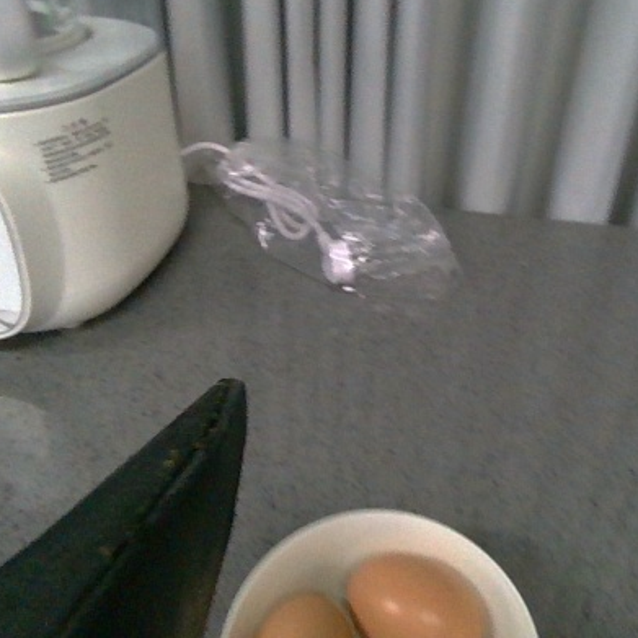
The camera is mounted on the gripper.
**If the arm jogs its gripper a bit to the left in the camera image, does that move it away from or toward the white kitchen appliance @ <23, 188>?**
Toward

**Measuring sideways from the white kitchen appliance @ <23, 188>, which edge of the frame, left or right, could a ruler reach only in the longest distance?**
Right

